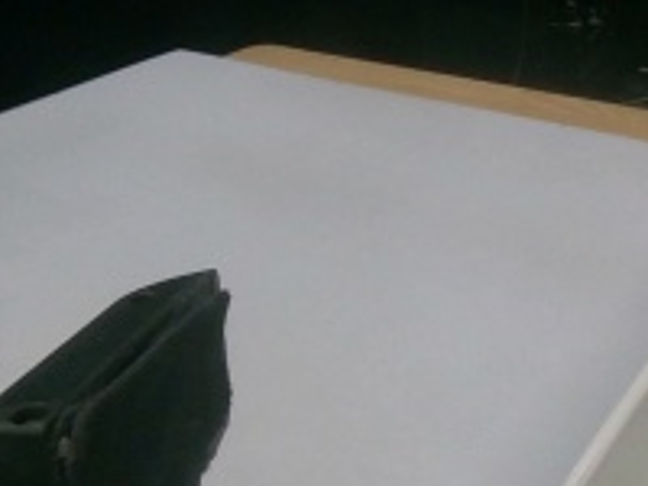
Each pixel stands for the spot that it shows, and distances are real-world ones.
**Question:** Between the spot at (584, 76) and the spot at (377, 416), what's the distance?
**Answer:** 178.0 cm

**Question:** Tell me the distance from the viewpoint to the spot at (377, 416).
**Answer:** 25.4 cm

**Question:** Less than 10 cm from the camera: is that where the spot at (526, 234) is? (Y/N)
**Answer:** N

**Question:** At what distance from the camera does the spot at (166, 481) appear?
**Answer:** 8.2 cm

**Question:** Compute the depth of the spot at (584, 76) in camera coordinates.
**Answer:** 181.7 cm

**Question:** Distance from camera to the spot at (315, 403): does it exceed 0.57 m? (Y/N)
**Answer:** N

